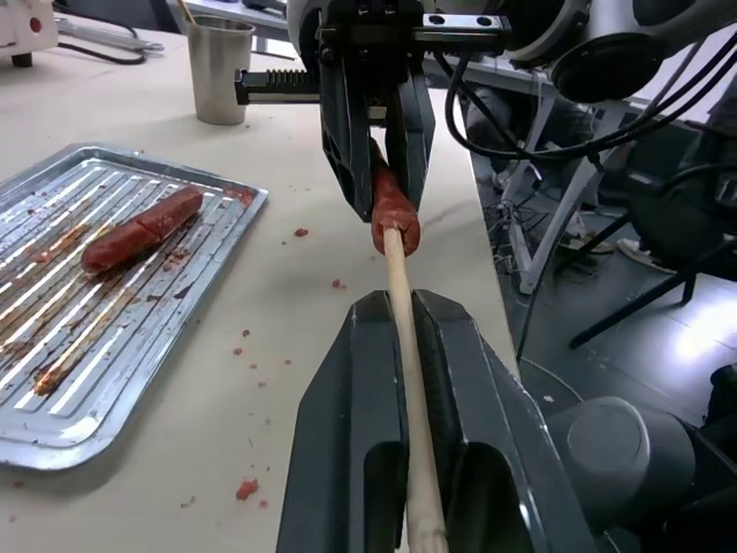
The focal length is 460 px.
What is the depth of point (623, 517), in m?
0.345
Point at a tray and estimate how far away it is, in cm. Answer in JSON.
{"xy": [100, 333], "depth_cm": 20.3}
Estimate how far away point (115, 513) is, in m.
0.146
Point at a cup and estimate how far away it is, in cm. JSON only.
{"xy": [219, 40], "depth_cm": 41.9}
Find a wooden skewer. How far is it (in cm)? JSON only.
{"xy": [426, 523], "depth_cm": 6.2}
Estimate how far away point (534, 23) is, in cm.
26.5
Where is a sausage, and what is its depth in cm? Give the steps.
Pixel: (152, 225)
Edges: (134, 217), (151, 246)
Apparent span = √((151 − 134)² + (246 − 217)²) = 34 px
Real span ≈ 1.9 cm
Depth = focal length × real span / apparent span = 460 × 1.9 / 34 = 25.7 cm
